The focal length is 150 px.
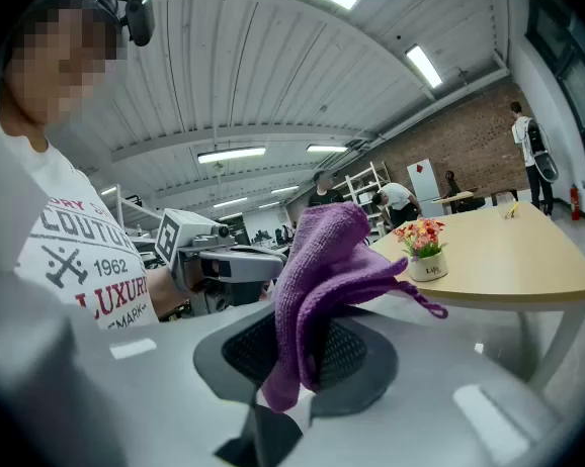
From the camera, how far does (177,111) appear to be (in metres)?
1.444

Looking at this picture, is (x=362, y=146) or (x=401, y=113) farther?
(x=362, y=146)

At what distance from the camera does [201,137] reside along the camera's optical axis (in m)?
2.025

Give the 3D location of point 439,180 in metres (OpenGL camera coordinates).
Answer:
(3.508, 1.236, -2.644)

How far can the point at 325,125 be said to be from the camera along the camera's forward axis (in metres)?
3.015

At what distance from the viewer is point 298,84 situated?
1.679 m

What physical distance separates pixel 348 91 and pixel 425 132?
2.382 meters

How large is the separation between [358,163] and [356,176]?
820 millimetres

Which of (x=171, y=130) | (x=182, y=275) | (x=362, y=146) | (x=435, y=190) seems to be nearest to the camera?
(x=182, y=275)

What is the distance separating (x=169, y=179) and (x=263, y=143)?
242.9 centimetres

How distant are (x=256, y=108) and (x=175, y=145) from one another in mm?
1408

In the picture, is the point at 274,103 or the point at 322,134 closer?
the point at 274,103

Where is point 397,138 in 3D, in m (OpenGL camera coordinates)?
(2.902, 2.617, -3.290)

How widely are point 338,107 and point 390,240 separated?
292.2cm

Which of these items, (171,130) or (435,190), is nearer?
(171,130)

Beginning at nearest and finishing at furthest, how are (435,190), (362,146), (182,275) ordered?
(182,275) < (435,190) < (362,146)

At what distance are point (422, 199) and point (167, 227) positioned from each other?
417.2 centimetres

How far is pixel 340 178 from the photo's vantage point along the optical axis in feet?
18.486

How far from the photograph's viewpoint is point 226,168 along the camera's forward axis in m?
3.652

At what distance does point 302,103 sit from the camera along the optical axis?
213.5cm

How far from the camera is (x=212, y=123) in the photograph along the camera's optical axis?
1985mm

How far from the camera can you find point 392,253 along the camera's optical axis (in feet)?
2.495

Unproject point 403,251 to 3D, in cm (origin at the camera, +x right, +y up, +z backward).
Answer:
(60.2, -10.3, -72.1)
